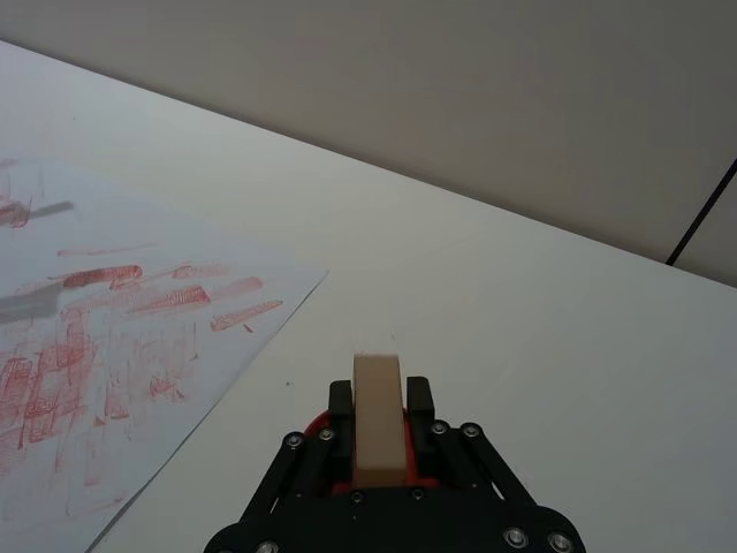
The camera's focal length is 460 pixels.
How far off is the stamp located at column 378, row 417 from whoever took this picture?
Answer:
Maybe 15.4 cm.
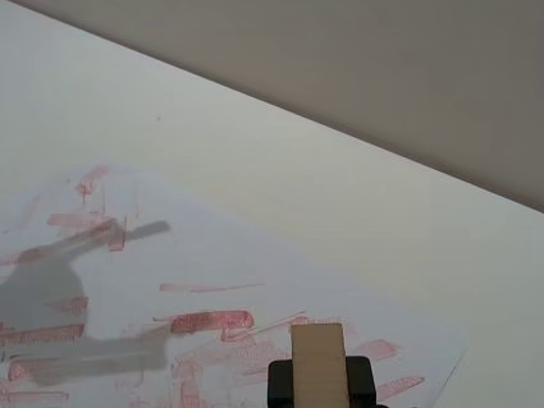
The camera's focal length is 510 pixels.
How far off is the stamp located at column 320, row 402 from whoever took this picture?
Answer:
Maybe 14.8 cm.
